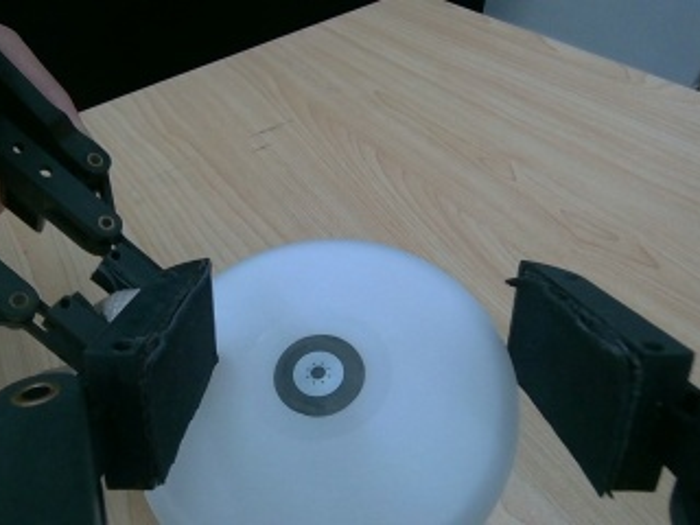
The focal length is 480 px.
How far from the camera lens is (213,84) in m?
0.445

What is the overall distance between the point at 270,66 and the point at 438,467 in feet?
1.462

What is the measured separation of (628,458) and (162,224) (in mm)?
301

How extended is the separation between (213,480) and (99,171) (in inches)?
4.34

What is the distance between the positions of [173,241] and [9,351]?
0.110 m

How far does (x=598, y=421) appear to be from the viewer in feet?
0.243

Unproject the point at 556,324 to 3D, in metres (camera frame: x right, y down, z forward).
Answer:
(0.036, 0.011, 0.084)

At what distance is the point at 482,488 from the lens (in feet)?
0.294

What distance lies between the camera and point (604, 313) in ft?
0.255

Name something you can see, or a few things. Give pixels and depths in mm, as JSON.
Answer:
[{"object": "dome", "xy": [386, 305], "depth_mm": 115}]

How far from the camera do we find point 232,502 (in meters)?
0.089

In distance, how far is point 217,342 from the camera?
0.334ft

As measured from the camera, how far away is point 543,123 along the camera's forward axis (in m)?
0.368

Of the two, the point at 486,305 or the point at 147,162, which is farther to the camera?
the point at 147,162

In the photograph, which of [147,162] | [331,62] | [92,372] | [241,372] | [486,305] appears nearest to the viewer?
[92,372]

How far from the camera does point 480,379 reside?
0.103 m

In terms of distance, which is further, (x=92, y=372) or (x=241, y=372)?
(x=241, y=372)

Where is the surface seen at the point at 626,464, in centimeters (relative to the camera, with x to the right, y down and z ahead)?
(4.0, 3.0, 7.1)
